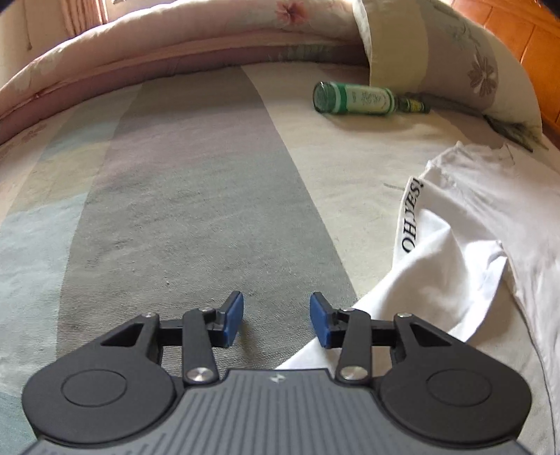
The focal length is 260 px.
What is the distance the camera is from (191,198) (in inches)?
9.28

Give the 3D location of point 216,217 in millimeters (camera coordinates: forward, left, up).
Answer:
(222, 53, 16)

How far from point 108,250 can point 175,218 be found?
0.227 feet

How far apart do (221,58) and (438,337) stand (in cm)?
65.1

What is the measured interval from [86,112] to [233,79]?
13.05 inches

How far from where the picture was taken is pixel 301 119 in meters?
0.34

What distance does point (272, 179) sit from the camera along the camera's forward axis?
253 mm

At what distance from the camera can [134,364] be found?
0.06 meters

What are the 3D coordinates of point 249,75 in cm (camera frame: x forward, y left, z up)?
(47.3, 5.8, 33.8)

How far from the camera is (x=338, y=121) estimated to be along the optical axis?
0.34 metres

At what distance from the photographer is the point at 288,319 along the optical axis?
0.540 ft

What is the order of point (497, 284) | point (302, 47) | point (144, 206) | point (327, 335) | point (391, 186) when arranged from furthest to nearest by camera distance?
point (302, 47)
point (391, 186)
point (144, 206)
point (497, 284)
point (327, 335)

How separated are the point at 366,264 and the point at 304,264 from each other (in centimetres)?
4.8

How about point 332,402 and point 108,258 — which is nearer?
point 332,402

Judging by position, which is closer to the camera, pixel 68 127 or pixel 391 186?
pixel 391 186

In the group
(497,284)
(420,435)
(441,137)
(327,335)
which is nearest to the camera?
(420,435)

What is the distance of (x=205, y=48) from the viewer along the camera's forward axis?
466 mm

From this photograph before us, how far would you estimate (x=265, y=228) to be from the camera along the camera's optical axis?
0.704 feet

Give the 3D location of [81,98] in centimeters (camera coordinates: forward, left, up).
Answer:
(45.1, 49.6, 35.0)

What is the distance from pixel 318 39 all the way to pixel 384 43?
20.5 cm

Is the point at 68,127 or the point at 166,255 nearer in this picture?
the point at 166,255

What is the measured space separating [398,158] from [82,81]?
0.71 meters

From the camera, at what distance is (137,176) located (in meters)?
0.26
